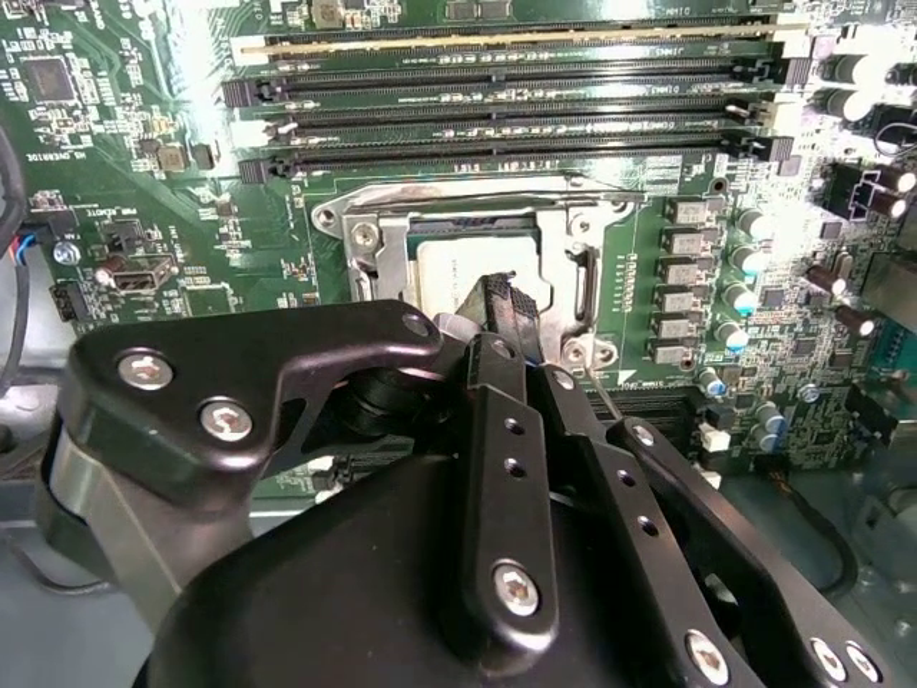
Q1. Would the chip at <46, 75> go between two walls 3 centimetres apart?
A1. Yes.

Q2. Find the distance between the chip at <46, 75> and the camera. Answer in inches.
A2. 6.3 inches.

